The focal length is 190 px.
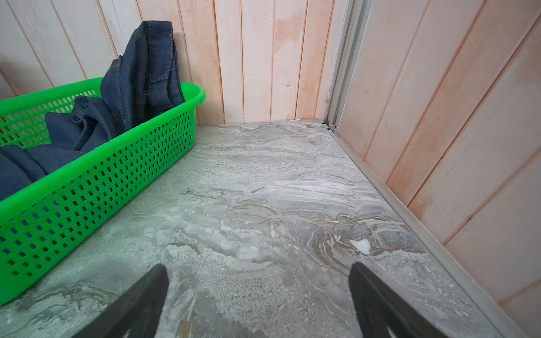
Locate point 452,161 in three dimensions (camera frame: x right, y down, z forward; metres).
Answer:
(0.265, -0.006, 0.257)

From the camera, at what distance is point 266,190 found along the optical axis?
0.933 feet

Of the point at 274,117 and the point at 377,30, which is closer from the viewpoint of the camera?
the point at 377,30

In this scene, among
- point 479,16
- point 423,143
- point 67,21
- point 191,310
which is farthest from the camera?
point 67,21

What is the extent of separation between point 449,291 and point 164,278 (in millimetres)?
257

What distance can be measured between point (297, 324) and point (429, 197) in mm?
274

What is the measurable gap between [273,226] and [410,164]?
0.260 meters

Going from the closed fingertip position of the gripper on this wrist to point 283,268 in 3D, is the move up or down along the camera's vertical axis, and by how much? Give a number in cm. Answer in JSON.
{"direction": "down", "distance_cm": 5.1}

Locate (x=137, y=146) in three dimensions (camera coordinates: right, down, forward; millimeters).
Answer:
(-154, -23, 244)

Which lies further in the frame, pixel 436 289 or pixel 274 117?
pixel 274 117

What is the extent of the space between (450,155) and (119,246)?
43.6 cm

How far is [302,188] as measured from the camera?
288mm

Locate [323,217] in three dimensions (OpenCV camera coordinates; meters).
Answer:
(0.086, 0.064, 0.248)

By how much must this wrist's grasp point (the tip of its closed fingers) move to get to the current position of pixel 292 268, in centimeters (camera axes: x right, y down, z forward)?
(3.7, 5.1, 10.5)

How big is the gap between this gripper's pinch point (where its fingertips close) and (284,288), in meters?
0.112

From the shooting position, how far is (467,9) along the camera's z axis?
0.226m

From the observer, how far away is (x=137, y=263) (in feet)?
0.666

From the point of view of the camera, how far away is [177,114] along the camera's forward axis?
0.286m

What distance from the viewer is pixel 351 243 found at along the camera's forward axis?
0.724ft

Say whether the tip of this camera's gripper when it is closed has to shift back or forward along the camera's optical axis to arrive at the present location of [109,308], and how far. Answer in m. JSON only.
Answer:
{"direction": "back", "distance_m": 0.028}

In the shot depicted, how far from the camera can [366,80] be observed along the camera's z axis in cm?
39.2

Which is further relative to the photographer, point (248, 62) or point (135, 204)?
point (248, 62)

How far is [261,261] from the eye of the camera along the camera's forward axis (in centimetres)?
20.4

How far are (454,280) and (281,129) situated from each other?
333mm

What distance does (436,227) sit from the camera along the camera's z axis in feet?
0.921

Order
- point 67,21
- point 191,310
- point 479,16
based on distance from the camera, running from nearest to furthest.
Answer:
point 191,310, point 479,16, point 67,21

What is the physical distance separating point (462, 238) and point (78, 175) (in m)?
0.457
